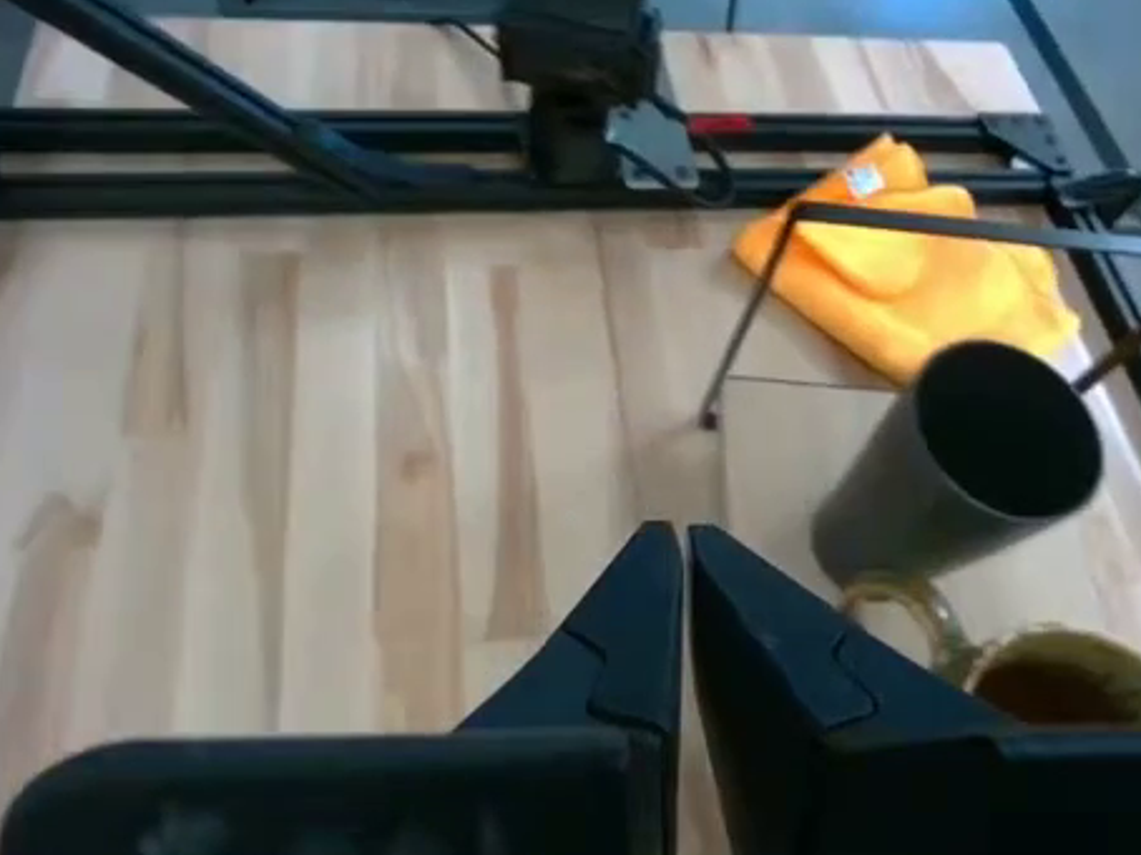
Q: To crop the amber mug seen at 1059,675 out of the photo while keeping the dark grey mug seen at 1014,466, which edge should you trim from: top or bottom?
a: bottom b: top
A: a: bottom
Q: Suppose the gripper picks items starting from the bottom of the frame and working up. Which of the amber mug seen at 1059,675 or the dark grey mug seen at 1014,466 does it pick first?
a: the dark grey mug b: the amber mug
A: b: the amber mug
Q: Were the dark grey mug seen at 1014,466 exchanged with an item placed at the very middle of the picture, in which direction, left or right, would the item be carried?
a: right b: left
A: a: right
